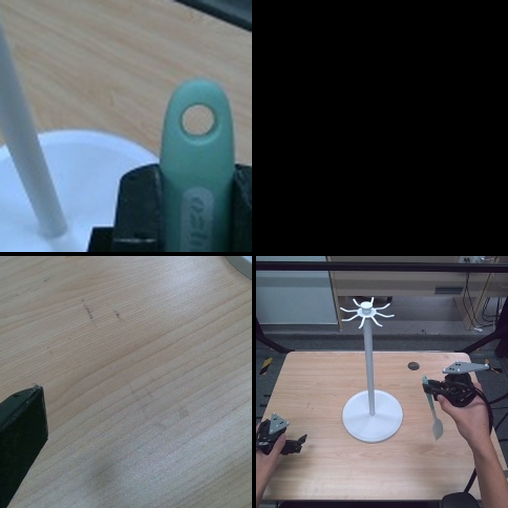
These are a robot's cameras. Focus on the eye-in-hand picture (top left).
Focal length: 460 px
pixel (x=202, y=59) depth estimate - 48.9 centimetres
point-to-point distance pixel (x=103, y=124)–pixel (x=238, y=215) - 34.0 centimetres
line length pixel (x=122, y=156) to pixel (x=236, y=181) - 28.9 centimetres
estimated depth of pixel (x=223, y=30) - 52.3 centimetres
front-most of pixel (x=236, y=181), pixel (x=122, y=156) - pixel (x=236, y=181)
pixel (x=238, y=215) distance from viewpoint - 9.5 centimetres
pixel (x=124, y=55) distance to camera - 50.4 centimetres
